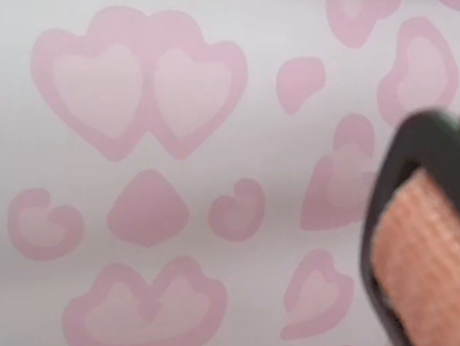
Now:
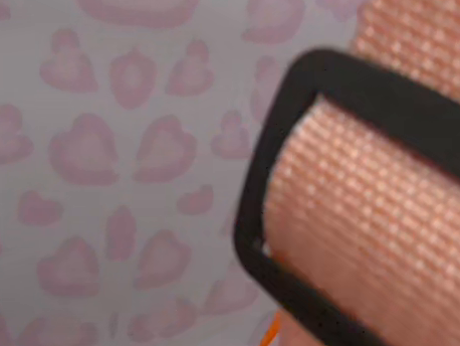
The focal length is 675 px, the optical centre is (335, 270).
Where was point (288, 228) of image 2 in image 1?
moved
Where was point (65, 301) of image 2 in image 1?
out of view
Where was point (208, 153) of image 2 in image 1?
out of view
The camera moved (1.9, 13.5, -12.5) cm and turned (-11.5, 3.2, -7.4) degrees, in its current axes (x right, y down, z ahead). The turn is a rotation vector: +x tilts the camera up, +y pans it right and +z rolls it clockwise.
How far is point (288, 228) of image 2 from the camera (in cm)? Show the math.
Match in image 1: it moved, so can't triangulate
Depth by eye: about 7.4 cm
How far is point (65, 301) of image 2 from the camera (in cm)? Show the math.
Match in image 1: out of view, so can't triangulate
Depth by eye: about 63.9 cm
